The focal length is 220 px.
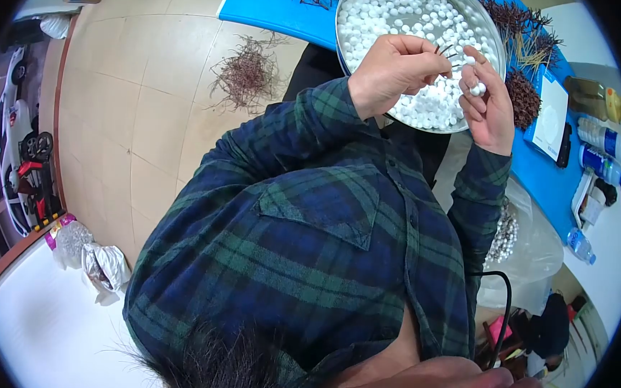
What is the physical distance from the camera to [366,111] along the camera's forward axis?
209mm

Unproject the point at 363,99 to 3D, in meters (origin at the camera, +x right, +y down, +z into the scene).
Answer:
(0.051, -0.090, 0.193)

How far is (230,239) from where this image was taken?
147 millimetres

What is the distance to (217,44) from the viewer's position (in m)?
0.842

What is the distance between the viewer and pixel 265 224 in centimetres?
15.8

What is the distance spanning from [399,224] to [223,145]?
0.229 m

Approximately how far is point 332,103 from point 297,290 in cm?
17.0

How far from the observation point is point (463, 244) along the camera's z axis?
284mm

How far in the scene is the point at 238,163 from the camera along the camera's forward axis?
0.258 m

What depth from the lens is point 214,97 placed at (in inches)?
38.18

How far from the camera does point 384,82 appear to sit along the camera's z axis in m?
0.173

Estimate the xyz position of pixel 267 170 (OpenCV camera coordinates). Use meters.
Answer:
(-0.055, -0.030, 0.277)

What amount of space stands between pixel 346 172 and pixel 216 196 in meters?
0.124

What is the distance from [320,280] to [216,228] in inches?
3.35

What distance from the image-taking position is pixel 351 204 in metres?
0.173

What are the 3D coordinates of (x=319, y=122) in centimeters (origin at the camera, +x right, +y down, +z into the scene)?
(0.9, -7.4, 22.3)

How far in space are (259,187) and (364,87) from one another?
0.442 feet

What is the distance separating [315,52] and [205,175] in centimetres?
37.9
